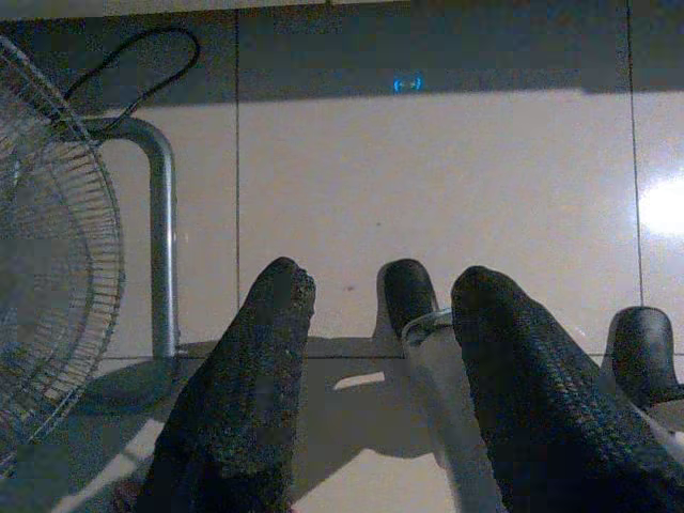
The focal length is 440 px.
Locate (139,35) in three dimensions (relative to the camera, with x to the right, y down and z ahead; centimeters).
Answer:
(-31.2, -33.7, 64.6)

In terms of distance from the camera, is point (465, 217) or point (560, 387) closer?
point (560, 387)

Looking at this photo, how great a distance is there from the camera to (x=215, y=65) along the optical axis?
25.54 inches

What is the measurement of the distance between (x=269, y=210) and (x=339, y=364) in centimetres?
25.1

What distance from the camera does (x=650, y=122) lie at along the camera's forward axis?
60.6cm

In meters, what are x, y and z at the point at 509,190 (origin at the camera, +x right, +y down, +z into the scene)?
(0.238, -0.096, 0.617)

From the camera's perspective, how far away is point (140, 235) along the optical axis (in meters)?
0.631

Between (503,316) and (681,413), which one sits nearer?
(503,316)

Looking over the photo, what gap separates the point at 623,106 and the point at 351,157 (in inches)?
15.70

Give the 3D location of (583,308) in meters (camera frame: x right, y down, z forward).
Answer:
(0.338, 0.072, 0.604)

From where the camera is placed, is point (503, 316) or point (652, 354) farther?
point (652, 354)

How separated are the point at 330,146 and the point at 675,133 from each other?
493mm

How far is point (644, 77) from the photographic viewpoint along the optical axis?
0.608 m

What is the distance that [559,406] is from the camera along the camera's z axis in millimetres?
62

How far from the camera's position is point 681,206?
0.599 m

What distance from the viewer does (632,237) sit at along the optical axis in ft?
1.976

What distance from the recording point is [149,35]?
648 mm

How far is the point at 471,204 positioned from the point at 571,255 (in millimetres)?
158

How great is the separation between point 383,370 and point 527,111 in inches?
16.96

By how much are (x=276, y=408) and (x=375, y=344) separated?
1.865 feet

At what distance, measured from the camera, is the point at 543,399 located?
0.064 m
